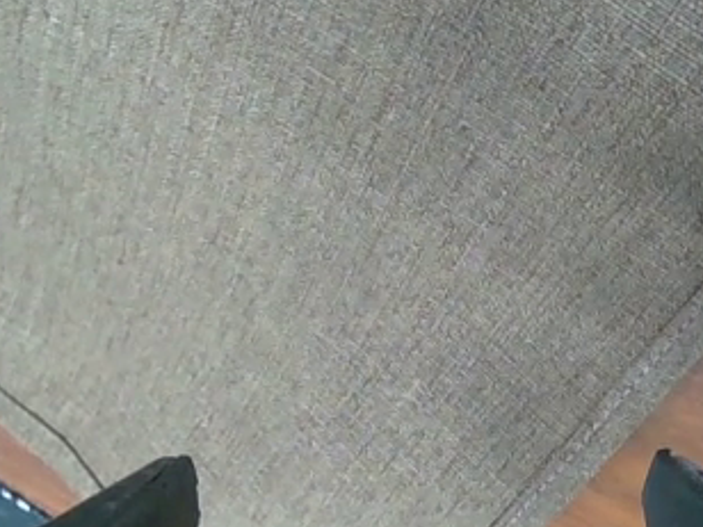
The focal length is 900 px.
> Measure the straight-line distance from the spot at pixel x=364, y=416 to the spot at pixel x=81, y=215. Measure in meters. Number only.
0.091
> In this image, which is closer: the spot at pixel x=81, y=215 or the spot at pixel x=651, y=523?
spot at pixel x=651, y=523
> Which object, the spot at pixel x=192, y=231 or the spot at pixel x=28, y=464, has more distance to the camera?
spot at pixel x=28, y=464
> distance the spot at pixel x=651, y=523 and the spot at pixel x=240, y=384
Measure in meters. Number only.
0.138
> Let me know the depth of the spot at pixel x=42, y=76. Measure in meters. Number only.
0.225
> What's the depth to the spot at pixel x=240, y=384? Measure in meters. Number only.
0.252
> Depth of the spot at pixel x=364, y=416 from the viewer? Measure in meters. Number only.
0.236
